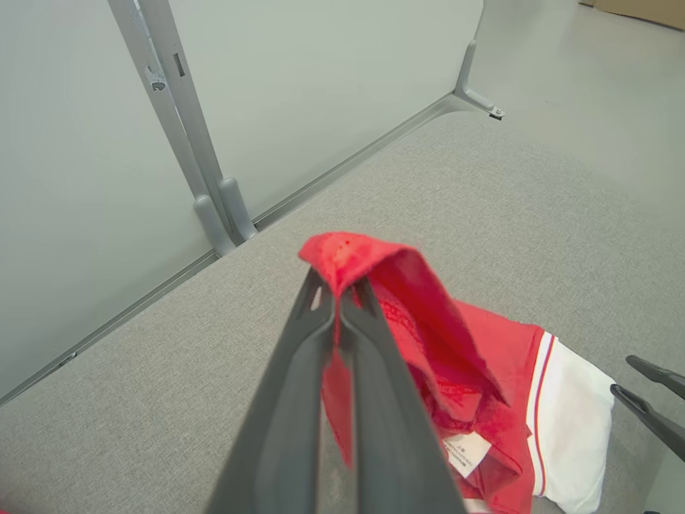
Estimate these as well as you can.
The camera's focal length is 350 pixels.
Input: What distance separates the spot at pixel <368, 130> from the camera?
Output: 96.0 cm
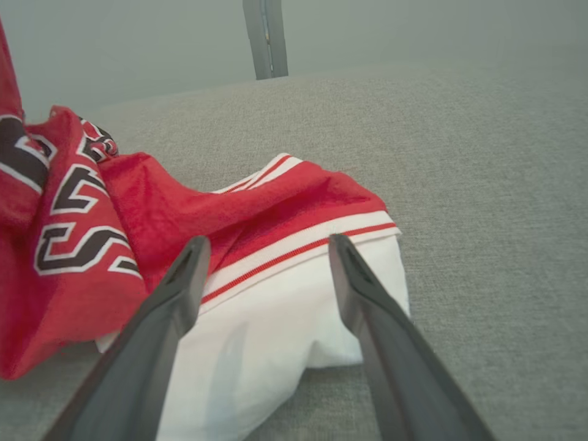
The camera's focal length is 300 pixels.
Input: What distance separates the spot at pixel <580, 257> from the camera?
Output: 16.3 cm
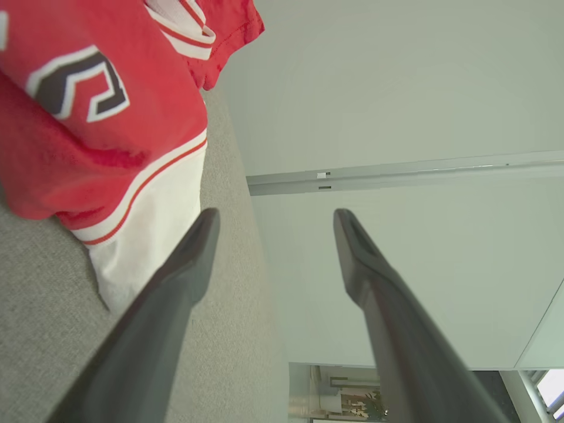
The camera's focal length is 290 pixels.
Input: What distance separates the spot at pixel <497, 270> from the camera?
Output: 87.2 cm
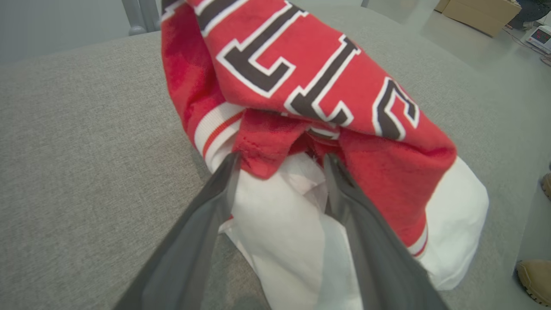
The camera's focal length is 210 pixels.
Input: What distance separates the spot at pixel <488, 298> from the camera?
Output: 16.0 cm
